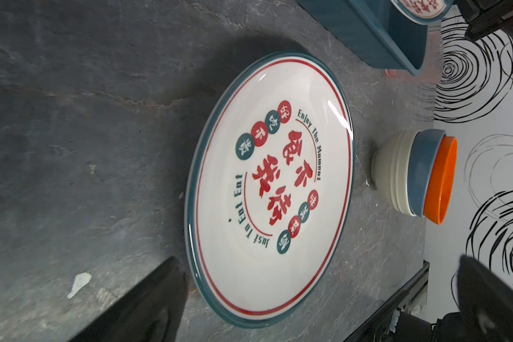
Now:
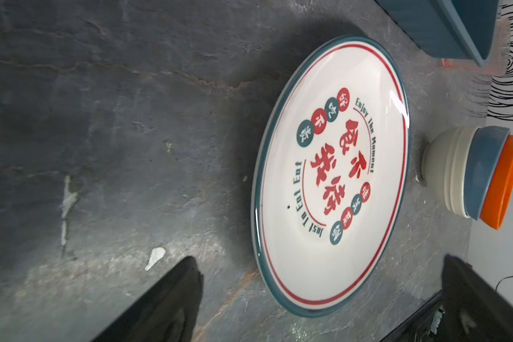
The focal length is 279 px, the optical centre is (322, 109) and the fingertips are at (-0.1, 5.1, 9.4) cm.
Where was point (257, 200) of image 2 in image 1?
[191, 217]
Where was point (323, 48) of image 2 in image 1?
[256, 64]
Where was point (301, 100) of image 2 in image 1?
[235, 115]
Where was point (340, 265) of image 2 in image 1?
[288, 273]
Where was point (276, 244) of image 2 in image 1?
[216, 259]
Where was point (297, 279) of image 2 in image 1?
[241, 292]
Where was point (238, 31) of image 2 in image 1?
[167, 50]
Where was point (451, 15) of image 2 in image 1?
[378, 30]
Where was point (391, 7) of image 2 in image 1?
[329, 24]
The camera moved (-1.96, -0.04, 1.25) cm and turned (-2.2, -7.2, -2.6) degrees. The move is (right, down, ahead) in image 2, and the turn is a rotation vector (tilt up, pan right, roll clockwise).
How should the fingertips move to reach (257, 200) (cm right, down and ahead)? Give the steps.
Match in image 1: (191, 217)
Lens distortion: small
Corrected for the turn = (191, 217) rotated by (2.2, 7.2, 2.6) degrees = (229, 195)
Disparity in x = 229 - 257 = -28 px
Pixels from centre = 229 - 322 = -93 px
Depth = (focal length * move right - pixels from centre * move ahead) / disparity = (279 * (-1.96) - (-93) * 1.25) / (-28) = (-546.84 - (-116.25)) / (-28) = -430.59 / (-28) = 15.4 cm
Right of the camera: about -3.5 cm
Down from the camera: about 4.7 cm
Offset = (right, down, depth) - fingertips = (-3.5, 4.7, 15.4) - (-0.1, 5.1, 9.4) = (-3.4, -0.4, 6.0) cm
Is that point where the fingertips would close? no
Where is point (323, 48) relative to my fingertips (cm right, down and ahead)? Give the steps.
Match in image 1: (256, 64)
Lens distortion: small
Corrected for the turn = (256, 64) rotated by (2.2, 7.2, 2.6) degrees = (294, 52)
Disparity in x = 294 - 323 = -29 px
Pixels from centre = 294 - 322 = -28 px
Depth = (focal length * move right - pixels from centre * move ahead) / disparity = (279 * (-1.96) - (-28) * 1.25) / (-29) = (-546.84 - (-35)) / (-29) = -511.84 / (-29) = 17.6 cm
Right of the camera: about 0.1 cm
Down from the camera: about -3.6 cm
Offset = (right, down, depth) - fingertips = (0.1, -3.6, 17.6) - (-0.1, 5.1, 9.4) = (0.2, -8.7, 8.2) cm
Is that point where the fingertips would close? no
